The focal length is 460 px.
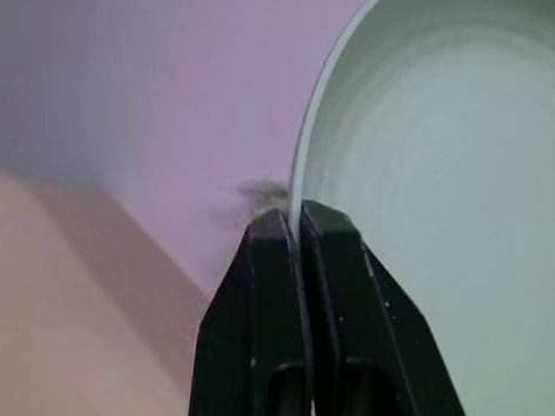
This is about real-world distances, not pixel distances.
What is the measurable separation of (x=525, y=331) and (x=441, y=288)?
0.03 metres

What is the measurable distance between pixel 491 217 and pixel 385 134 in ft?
0.13

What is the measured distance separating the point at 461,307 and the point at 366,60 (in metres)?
0.07

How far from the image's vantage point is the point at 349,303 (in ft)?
0.22

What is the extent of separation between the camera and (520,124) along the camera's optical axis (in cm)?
14.6

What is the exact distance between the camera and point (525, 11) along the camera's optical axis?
5.74 inches

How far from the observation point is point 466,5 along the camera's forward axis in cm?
13.6

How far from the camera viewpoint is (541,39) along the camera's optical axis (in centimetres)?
15.1

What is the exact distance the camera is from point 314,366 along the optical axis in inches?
2.74

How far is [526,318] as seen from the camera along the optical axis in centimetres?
13.5

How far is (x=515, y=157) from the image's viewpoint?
143mm

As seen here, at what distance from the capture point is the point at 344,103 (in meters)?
0.12

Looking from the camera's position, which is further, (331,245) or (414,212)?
(414,212)

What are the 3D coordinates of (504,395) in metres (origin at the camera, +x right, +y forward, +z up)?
(0.062, 0.131, -0.051)

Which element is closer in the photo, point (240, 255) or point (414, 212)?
point (240, 255)

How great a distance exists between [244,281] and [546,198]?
114 mm

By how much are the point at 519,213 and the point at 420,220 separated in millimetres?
35

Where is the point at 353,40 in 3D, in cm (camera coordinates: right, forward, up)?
(1.9, 11.7, 4.3)

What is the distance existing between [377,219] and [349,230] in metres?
0.05

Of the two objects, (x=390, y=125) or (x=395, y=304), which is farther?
(x=390, y=125)

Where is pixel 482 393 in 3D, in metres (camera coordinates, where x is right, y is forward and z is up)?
(0.055, 0.128, -0.050)
